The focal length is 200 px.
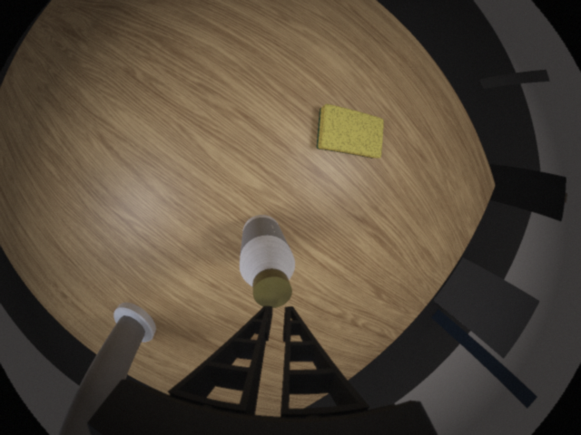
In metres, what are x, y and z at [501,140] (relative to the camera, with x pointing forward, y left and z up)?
(1.321, -2.520, 0.927)

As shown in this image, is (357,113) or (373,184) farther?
(373,184)

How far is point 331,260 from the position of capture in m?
0.315

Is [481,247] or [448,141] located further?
[481,247]

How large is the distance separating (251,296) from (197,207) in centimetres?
16.2

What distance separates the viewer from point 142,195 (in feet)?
0.765

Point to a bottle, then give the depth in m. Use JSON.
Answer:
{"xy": [266, 261], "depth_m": 0.162}

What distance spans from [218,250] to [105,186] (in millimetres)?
212

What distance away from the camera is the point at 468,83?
1067mm

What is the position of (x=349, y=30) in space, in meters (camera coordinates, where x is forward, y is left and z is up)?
(0.222, -0.099, 0.312)

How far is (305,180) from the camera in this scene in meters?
0.275

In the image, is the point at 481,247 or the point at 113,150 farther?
the point at 481,247

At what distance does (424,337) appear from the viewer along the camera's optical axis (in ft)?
5.775

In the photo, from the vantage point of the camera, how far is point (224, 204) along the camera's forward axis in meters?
0.261

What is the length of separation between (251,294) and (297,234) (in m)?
0.124

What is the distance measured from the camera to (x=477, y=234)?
1.510 meters

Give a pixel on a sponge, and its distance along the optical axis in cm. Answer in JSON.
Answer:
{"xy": [349, 131], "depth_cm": 24.4}

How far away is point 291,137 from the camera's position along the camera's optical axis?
256mm

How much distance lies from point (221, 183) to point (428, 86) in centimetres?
42.0
